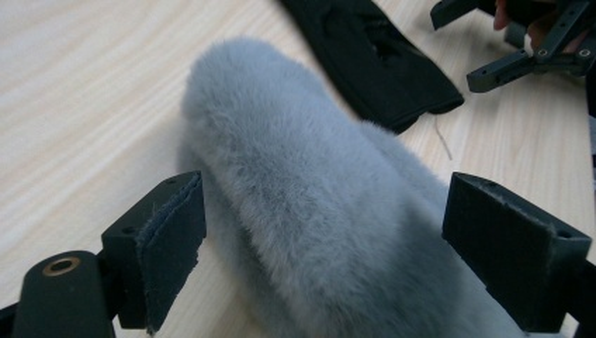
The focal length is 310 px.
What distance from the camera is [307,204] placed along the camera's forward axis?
0.326ft

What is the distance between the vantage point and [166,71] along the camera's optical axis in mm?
205

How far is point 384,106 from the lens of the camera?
20.9 centimetres

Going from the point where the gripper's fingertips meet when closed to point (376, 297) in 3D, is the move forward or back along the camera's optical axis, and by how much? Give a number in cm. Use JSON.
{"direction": "back", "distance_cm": 2.4}

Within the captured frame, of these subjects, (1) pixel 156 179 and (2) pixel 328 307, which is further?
(1) pixel 156 179

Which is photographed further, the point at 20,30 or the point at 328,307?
the point at 20,30

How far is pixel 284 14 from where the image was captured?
0.874 ft

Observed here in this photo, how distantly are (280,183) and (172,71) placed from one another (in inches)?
5.82

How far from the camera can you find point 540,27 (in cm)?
23.3

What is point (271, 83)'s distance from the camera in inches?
4.82

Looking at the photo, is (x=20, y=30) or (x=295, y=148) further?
(x=20, y=30)

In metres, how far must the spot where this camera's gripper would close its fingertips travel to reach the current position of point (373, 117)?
0.11

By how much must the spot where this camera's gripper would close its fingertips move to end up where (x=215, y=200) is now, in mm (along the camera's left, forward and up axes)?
(49, 34, -8)

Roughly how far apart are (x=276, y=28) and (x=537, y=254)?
24.3 centimetres

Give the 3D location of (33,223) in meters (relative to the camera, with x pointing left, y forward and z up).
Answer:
(0.123, 0.141, -0.025)

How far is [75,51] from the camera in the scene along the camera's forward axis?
0.20 m

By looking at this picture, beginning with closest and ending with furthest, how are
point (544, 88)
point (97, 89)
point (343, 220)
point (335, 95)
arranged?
point (343, 220)
point (97, 89)
point (335, 95)
point (544, 88)

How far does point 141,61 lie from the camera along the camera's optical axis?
0.20m

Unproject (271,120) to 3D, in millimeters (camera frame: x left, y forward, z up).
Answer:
(10, 114, 18)

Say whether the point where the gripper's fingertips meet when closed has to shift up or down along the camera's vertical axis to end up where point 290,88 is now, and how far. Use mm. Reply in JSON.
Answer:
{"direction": "up", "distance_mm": 38}

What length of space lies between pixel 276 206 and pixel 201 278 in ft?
0.23

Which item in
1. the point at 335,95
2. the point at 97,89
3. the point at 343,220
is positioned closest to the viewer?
the point at 343,220

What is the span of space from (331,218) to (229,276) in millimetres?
76

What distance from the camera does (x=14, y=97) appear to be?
0.17 metres

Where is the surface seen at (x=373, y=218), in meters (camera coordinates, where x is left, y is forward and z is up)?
(-0.025, 0.100, -0.016)

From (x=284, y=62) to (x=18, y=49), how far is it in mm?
179

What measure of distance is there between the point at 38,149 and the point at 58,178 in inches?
0.84
